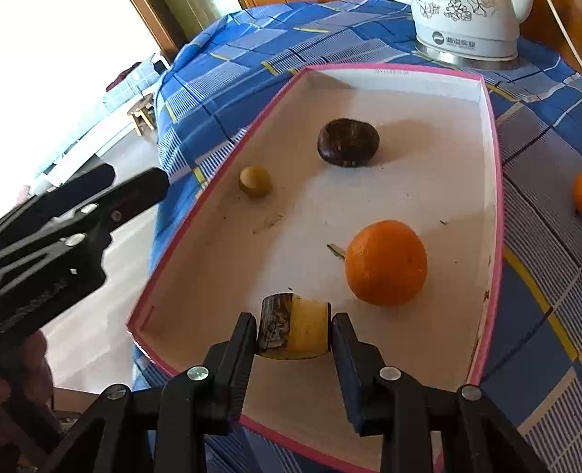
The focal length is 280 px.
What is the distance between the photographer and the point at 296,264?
0.552 ft

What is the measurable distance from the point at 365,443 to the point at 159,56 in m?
2.323

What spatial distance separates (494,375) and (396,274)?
7.9 centimetres

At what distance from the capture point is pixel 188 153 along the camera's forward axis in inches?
10.61

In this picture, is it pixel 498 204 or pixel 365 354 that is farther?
pixel 498 204

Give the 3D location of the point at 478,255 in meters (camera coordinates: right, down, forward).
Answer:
(0.106, 0.010, 0.131)

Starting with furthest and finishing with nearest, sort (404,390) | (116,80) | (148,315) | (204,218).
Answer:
(116,80) > (204,218) > (148,315) > (404,390)

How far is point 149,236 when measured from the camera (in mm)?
1100

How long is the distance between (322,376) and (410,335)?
0.049m

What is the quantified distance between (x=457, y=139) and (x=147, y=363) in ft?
0.951

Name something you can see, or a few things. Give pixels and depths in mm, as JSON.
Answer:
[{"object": "pink-rimmed white tray", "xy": [491, 147], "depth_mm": 141}, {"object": "orange", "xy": [385, 262], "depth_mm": 113}, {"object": "dark wrinkled fruit", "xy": [347, 142], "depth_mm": 180}, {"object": "small yellow-green fruit", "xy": [255, 181], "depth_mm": 195}]

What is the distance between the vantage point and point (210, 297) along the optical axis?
0.176m

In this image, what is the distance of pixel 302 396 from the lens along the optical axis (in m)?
0.125

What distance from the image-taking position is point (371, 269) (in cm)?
11.6

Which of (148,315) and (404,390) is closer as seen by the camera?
(404,390)

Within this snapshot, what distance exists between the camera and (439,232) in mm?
148

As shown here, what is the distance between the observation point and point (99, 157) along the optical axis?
198.5 cm

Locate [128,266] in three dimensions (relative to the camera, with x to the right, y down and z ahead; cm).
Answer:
(-69.8, 12.3, 104.7)
